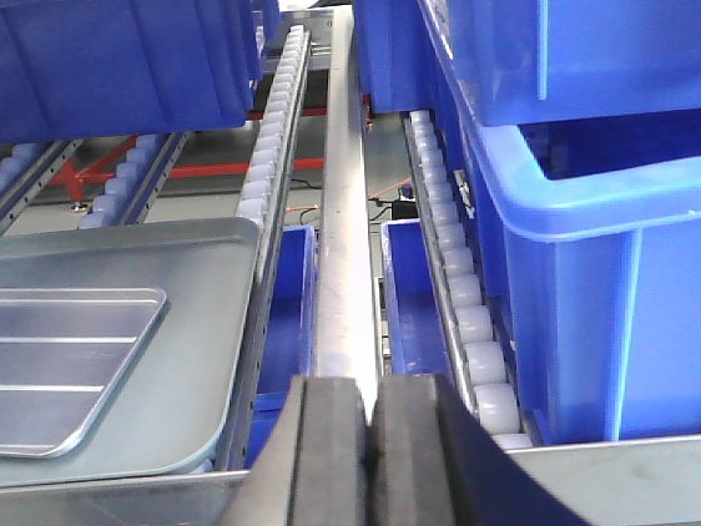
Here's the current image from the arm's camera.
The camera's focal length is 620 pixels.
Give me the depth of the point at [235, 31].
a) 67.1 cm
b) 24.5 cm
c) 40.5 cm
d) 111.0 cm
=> a)
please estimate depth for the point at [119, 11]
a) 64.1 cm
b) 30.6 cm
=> a)
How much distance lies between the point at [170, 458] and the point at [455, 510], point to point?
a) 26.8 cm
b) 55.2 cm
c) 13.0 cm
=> a)
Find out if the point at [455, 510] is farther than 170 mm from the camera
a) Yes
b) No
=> b)
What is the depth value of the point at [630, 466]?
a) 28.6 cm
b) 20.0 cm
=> a)
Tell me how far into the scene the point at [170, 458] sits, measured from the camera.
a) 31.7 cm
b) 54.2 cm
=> a)
